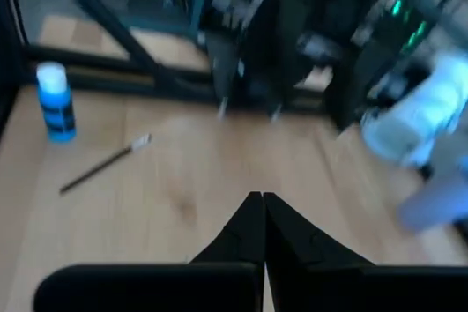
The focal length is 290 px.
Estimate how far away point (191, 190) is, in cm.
39.4
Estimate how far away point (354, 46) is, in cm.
21.9
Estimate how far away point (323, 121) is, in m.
0.590
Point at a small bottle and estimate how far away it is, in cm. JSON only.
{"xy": [54, 89], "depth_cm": 31.3}
